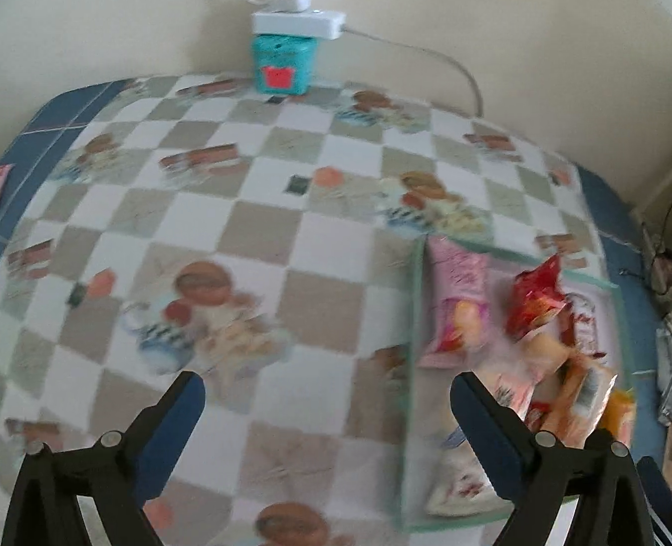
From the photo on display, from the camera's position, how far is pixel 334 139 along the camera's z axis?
1.083 ft

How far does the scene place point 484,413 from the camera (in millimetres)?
79

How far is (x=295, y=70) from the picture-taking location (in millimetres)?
332

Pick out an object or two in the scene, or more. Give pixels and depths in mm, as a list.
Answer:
- bare checked table [227,225]: 260 mm

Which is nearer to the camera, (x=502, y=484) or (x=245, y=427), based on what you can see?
(x=502, y=484)

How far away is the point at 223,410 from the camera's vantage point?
19.0cm

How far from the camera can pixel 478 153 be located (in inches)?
14.20

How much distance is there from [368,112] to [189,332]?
1.121ft

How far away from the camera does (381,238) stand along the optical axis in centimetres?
27.3

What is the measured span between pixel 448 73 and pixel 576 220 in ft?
0.93

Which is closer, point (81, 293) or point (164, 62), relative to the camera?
point (81, 293)

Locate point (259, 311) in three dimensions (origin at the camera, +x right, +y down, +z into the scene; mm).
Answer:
(-58, 29, 228)

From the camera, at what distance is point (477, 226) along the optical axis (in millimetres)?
296

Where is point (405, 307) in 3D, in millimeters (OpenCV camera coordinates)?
(57, 28, 244)

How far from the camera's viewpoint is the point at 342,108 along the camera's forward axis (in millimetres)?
366

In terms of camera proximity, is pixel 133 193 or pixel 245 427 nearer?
pixel 245 427

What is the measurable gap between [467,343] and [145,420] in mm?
197

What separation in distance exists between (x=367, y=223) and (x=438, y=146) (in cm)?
17.2
